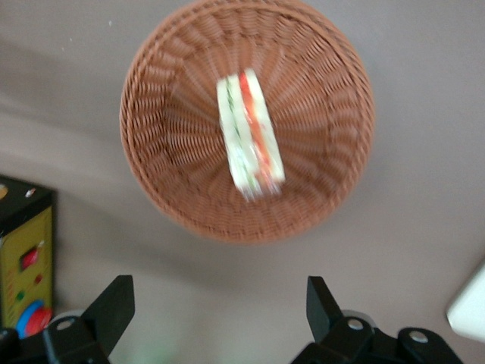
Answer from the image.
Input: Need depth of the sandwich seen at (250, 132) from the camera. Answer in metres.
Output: 0.305 m
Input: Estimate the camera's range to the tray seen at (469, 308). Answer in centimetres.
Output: 47.8 cm
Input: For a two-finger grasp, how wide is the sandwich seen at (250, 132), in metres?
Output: 0.052 m
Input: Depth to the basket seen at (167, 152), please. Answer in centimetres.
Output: 41.0 cm
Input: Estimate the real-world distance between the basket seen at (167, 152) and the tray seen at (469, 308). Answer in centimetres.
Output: 53.9 cm
